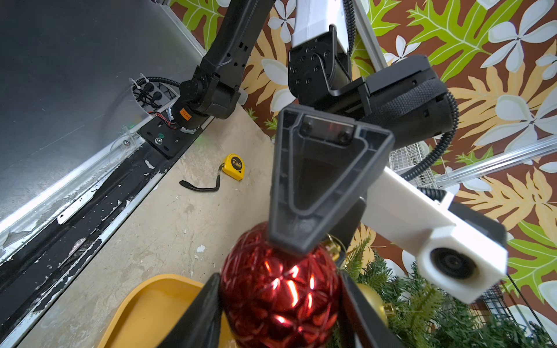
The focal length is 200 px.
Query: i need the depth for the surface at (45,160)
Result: 25.0 cm
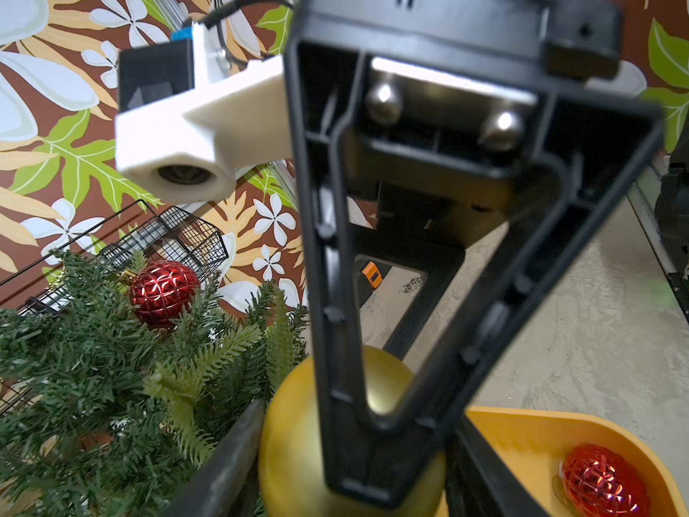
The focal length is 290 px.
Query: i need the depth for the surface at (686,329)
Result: 30.3 cm
